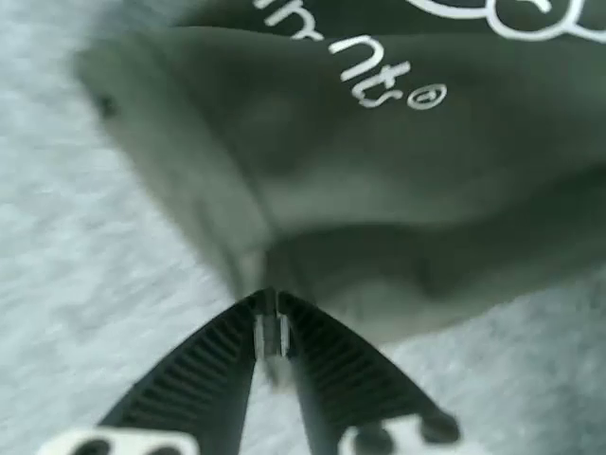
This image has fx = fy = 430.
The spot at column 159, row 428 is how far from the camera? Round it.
0.08 m
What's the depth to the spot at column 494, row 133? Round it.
0.14 m
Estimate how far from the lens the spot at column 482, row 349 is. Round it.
0.19 m
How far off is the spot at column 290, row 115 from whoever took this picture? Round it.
0.14 m
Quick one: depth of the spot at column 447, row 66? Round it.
0.14 m
